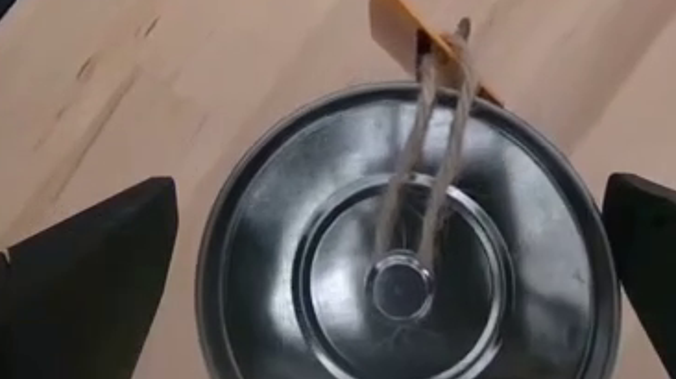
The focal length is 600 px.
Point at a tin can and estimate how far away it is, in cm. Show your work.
Position in the image: (355, 337)
Edges: (200, 255), (608, 255)
Size in pixels = 608 - 200 = 408 px
Real size: about 6.8 cm
Distance from the camera = focal length * real size / size in pixels = 600 * 6.8 / 408 = 10.0 cm
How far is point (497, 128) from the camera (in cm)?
10.4
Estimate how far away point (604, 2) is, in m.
0.203
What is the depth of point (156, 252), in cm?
9.6
